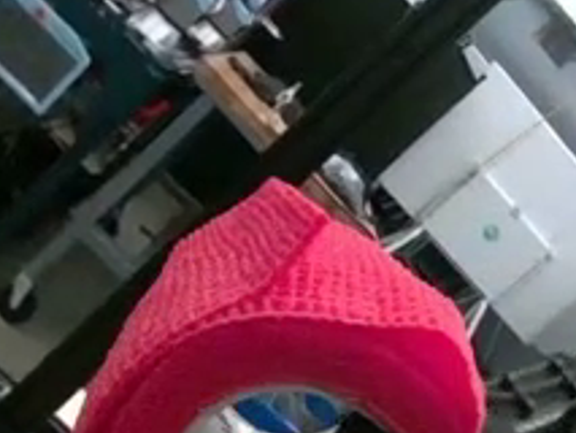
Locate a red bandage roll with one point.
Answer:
(266,393)

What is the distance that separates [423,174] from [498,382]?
448.0cm

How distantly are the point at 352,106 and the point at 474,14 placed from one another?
4.53 inches

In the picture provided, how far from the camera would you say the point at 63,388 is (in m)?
0.752

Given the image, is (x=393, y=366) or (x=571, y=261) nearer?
(x=393, y=366)

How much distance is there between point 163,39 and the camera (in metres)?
2.473

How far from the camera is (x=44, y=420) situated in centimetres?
76.6

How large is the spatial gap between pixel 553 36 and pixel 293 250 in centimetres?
518.8

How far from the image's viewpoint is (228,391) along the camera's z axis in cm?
9.8

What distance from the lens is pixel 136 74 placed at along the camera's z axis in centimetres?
245.6

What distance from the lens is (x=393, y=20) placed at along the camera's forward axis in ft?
14.964

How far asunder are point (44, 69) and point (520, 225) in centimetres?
331.4

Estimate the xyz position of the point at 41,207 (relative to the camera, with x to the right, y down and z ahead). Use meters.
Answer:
(-0.735, -0.021, 2.707)

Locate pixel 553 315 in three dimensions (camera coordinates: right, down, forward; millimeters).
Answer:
(1598, 595, 5118)

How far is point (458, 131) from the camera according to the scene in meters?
4.965

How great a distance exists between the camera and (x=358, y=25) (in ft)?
14.995
